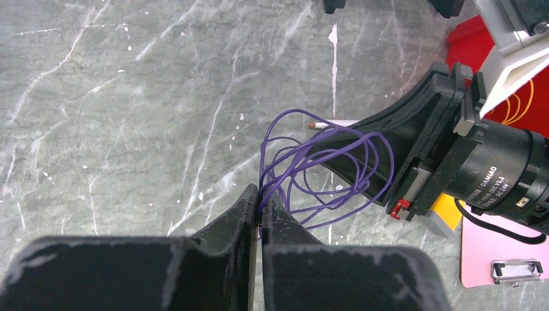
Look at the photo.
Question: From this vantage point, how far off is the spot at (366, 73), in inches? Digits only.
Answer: 12.4

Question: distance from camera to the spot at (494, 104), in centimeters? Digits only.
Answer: 15.3

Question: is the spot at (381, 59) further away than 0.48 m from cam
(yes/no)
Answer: no

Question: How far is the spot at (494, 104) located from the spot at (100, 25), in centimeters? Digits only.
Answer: 28.6

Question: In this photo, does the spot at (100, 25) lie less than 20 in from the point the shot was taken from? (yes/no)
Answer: yes

